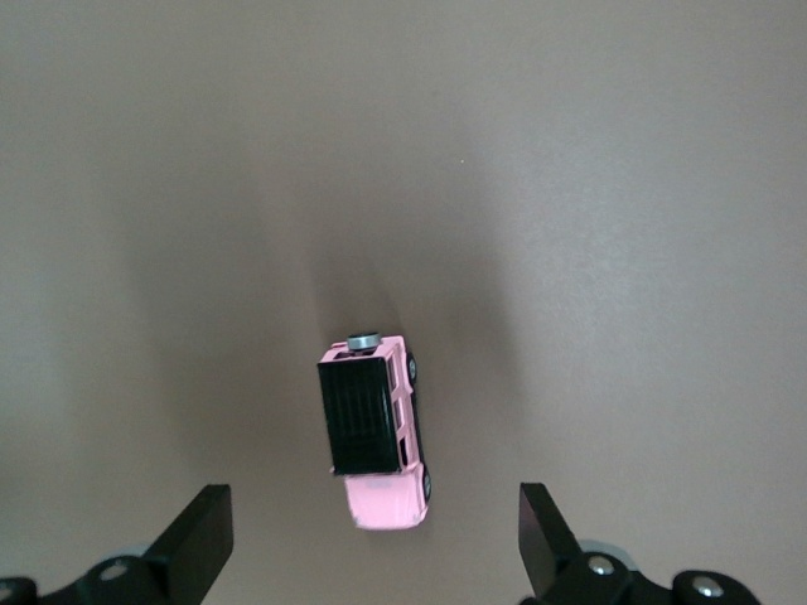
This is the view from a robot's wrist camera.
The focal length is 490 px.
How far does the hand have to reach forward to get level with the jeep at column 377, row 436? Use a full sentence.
Along where the gripper points, the separation between its tips and the jeep at column 377, row 436 is 12.1 centimetres.
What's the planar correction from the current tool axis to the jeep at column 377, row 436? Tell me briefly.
Shift 0.7 centimetres to the left and 2.4 centimetres down.
